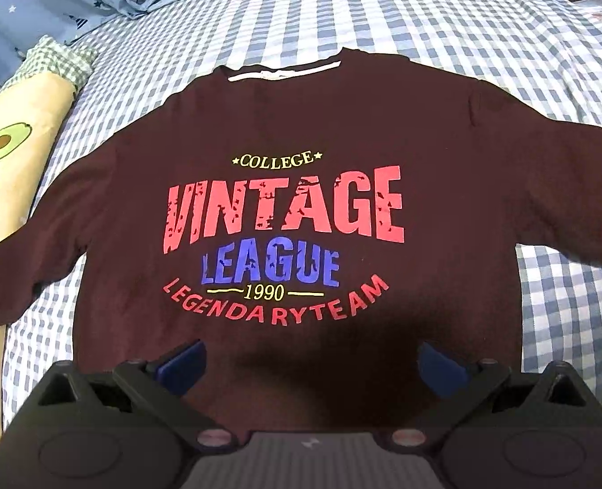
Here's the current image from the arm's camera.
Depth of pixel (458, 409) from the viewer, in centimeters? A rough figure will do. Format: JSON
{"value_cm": 7}
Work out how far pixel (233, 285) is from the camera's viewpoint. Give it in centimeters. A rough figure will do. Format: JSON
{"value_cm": 34}
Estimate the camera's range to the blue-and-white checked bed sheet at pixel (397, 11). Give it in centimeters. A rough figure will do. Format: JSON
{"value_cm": 49}
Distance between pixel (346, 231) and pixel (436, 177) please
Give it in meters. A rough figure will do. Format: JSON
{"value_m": 0.11}
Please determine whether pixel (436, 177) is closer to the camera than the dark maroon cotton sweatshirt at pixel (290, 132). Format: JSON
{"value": true}
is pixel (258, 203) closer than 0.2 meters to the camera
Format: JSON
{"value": false}
